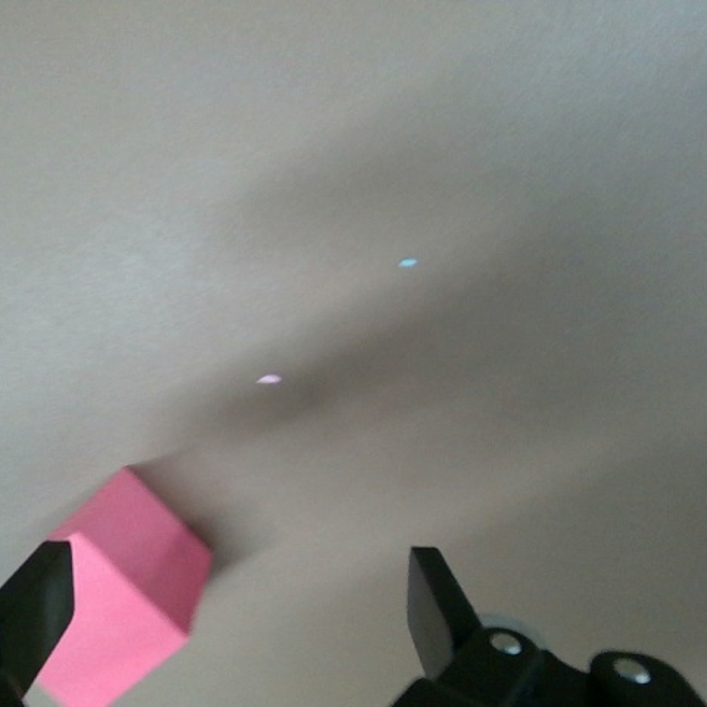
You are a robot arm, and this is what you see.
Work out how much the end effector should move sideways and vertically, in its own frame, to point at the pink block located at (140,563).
4.3 cm to the left / 2.3 cm down

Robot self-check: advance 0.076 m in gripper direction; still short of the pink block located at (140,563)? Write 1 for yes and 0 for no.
0

